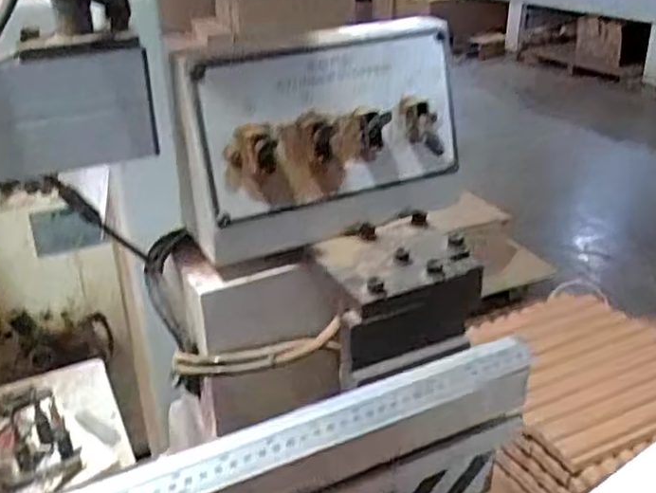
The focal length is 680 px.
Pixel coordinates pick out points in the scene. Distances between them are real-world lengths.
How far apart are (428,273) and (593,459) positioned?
1.14 metres

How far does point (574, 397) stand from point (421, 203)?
1.19m

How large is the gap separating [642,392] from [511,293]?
35.04 inches

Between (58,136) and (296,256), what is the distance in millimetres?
202

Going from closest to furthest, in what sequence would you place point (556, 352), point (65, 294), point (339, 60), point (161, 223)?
point (339, 60)
point (161, 223)
point (65, 294)
point (556, 352)

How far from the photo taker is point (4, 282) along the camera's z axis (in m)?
1.51

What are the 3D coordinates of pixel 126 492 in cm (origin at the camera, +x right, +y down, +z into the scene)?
(-12.3, 15.0, 41.3)

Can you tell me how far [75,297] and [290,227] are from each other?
121.2 centimetres

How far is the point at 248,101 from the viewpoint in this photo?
50.0 cm

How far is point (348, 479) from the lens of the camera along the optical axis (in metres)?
0.48

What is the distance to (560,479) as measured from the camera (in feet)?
4.89

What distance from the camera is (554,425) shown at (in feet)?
4.94

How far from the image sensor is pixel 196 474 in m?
0.43

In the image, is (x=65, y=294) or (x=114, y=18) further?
(x=65, y=294)

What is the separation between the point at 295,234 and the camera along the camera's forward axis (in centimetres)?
53.5

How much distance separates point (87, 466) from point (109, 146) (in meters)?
0.52

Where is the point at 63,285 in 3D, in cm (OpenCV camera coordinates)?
(-61.8, 9.2, 156.4)

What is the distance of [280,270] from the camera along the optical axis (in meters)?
0.54

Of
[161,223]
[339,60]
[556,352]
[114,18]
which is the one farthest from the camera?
[556,352]

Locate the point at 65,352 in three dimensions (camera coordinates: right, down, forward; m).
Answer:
(-0.601, 0.242, 1.537)

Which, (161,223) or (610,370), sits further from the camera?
(610,370)

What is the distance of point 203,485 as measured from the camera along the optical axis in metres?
0.42

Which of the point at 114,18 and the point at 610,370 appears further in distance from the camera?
the point at 610,370
